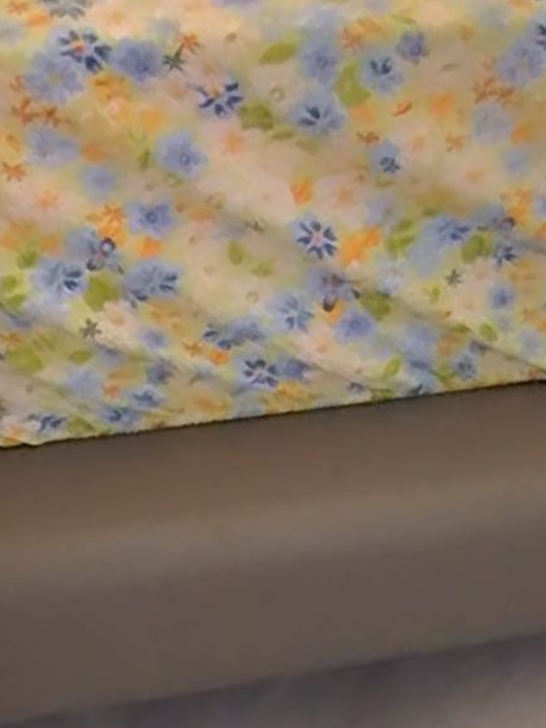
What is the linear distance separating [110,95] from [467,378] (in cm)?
25.3

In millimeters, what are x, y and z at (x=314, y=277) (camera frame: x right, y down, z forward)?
(21, -43, 483)

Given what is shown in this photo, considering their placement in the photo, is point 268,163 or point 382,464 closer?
point 268,163

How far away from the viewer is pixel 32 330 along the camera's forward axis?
479 mm

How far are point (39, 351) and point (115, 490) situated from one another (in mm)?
81

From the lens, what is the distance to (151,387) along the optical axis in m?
0.512

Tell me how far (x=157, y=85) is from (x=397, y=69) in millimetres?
107

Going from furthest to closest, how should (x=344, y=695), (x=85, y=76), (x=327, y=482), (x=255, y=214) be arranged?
(x=344, y=695)
(x=327, y=482)
(x=255, y=214)
(x=85, y=76)

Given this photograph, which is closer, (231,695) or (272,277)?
(272,277)

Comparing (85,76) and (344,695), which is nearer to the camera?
(85,76)

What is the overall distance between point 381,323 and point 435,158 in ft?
0.319

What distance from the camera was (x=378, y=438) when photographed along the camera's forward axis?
1.761ft

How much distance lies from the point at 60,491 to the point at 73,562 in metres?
0.040

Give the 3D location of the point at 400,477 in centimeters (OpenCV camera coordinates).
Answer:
(6.8, 6.0, 51.3)

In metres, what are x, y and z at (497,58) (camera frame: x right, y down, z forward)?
(0.102, -0.139, 0.437)

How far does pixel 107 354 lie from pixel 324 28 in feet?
0.634

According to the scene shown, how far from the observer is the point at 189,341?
49.1cm

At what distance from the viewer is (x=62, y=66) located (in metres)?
0.414

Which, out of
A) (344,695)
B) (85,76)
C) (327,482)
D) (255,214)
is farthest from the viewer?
(344,695)

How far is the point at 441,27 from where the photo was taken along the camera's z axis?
42.5 cm

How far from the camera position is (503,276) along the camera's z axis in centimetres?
52.1

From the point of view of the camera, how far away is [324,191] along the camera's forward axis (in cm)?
46.5

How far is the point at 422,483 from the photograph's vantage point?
1.669ft
